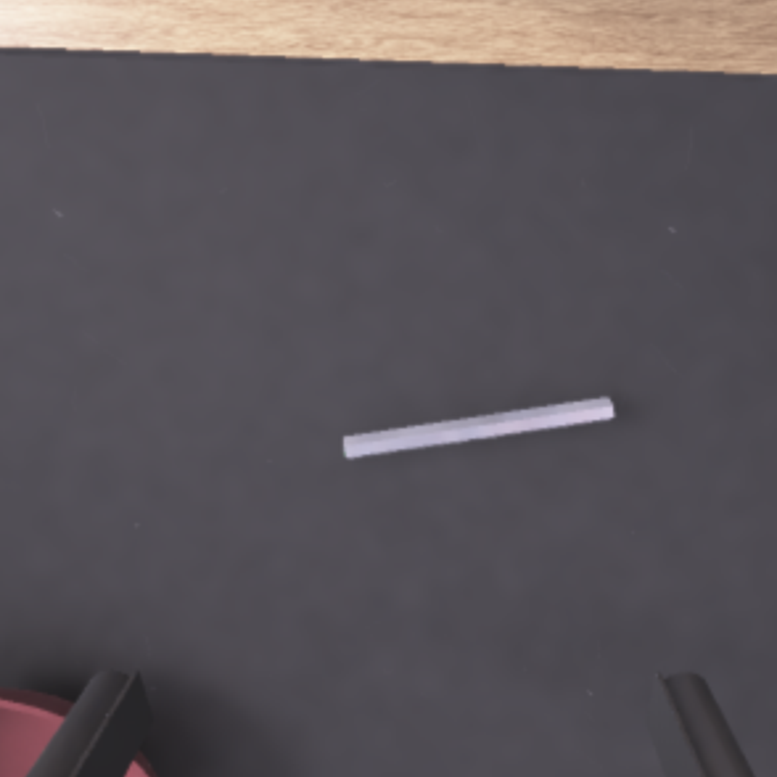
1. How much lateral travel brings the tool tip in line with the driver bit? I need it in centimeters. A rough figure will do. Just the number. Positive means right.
2
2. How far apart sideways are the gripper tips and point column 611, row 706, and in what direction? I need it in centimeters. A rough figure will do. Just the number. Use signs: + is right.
7
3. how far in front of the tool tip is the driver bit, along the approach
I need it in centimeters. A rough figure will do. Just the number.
6
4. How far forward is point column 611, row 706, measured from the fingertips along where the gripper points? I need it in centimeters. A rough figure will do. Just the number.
7
